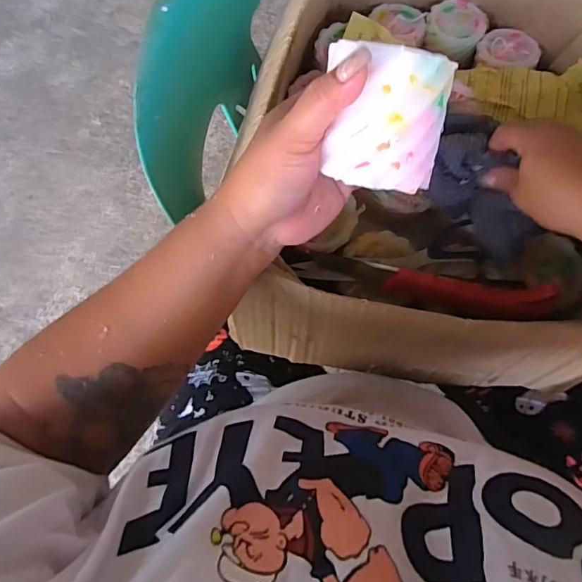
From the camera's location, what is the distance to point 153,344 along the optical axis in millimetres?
285

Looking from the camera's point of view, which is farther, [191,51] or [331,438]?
[191,51]

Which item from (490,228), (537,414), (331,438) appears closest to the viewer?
(331,438)

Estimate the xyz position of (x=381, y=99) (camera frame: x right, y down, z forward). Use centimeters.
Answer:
(4.5, -9.6, 22.2)

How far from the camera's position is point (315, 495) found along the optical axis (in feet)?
0.748

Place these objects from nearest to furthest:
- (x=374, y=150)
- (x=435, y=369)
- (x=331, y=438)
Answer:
(x=374, y=150) < (x=331, y=438) < (x=435, y=369)

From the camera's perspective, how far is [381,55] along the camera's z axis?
0.213 metres

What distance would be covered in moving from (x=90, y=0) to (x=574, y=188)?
4.826 feet

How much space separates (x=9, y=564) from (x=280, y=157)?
195 mm

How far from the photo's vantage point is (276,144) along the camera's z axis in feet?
0.786

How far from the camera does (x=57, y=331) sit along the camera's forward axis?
0.299 metres

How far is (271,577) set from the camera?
0.200 m

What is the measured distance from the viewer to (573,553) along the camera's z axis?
0.730ft

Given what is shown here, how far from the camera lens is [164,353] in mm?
290

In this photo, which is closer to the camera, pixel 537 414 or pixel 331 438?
pixel 331 438

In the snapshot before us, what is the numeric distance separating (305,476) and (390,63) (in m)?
0.194

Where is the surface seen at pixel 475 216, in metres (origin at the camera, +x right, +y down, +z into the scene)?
(0.150, -0.064, 0.379)

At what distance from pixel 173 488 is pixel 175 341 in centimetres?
7.7

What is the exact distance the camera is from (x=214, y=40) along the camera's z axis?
40.1 cm

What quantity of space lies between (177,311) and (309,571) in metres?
0.139

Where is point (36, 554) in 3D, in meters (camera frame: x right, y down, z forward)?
(-0.096, 0.095, 0.214)

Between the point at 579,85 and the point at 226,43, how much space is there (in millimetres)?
375

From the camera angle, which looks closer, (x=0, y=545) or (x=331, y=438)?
(x=0, y=545)
